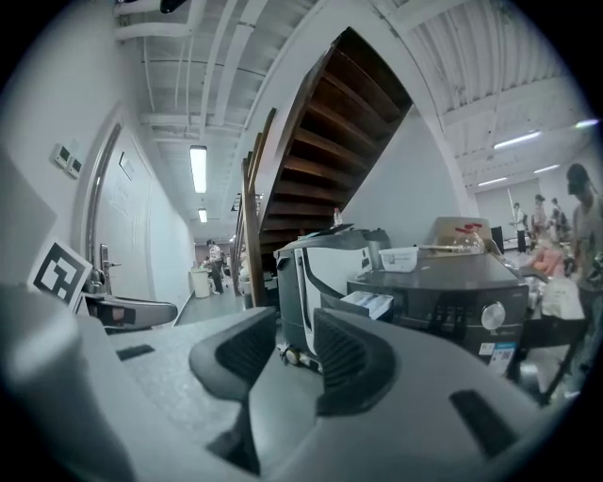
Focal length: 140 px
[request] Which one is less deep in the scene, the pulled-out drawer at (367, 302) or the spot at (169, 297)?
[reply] the pulled-out drawer at (367, 302)
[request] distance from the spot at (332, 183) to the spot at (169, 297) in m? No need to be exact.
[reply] ~3.3 m
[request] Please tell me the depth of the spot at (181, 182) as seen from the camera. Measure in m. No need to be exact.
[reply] ~2.1 m
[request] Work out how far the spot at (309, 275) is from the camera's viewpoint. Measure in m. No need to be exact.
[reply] ~0.9 m
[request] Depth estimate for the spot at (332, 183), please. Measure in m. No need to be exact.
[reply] ~1.6 m
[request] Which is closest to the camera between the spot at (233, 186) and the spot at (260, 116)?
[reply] the spot at (260, 116)
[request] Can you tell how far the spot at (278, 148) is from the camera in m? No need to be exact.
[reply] ~1.1 m
